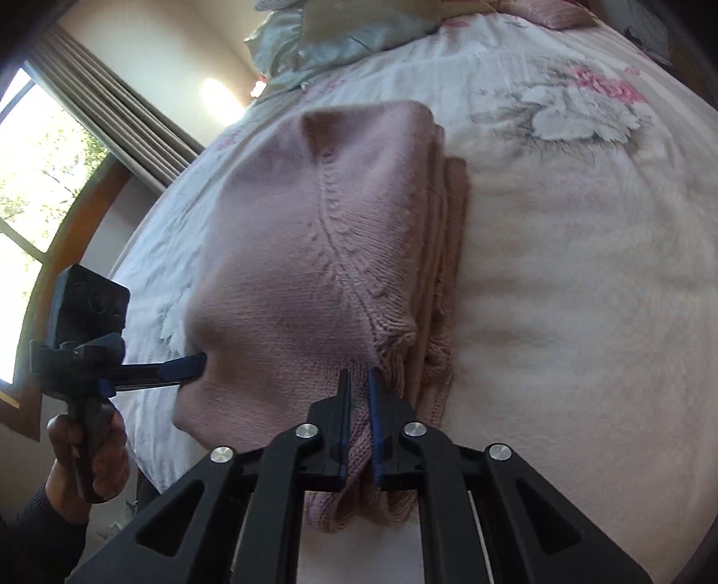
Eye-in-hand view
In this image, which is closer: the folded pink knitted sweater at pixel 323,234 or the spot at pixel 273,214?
the folded pink knitted sweater at pixel 323,234
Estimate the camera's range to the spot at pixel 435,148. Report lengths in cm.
~14.9cm
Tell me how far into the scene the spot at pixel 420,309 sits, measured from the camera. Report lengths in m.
~0.129m
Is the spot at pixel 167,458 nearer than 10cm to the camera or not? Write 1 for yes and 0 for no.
0
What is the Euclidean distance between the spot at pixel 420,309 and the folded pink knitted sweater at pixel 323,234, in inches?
~2.5in
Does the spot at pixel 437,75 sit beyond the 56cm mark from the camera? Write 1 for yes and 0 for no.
0
